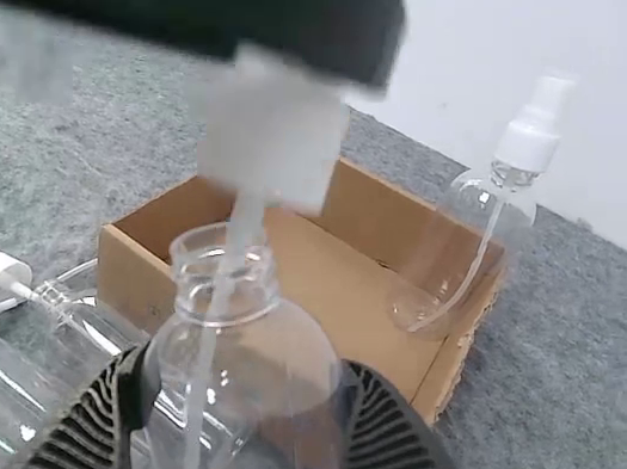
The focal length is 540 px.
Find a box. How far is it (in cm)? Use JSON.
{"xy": [342, 255], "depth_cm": 34.3}
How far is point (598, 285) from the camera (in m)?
0.38
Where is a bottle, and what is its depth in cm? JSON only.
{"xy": [479, 226], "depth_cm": 27.1}
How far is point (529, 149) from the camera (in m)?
0.23
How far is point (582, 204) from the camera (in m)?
0.43
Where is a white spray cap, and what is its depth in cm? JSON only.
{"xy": [529, 139], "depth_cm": 23.1}
